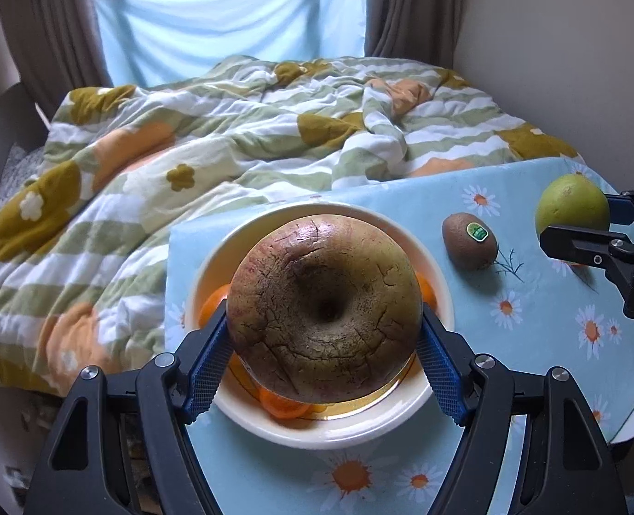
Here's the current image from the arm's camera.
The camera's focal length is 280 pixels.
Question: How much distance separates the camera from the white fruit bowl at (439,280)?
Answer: approx. 20.6 cm

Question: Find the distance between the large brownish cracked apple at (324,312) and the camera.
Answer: approx. 8.9 cm

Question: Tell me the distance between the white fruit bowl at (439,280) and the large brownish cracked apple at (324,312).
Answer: approx. 14.9 cm

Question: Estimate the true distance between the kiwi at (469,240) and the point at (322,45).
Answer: approx. 139.9 cm

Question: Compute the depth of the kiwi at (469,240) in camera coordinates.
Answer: approx. 22.9 cm

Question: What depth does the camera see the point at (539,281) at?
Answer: approx. 23.5 cm

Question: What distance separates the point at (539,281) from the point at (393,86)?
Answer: approx. 82.0 cm

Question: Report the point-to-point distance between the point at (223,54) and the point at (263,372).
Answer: approx. 145.2 cm

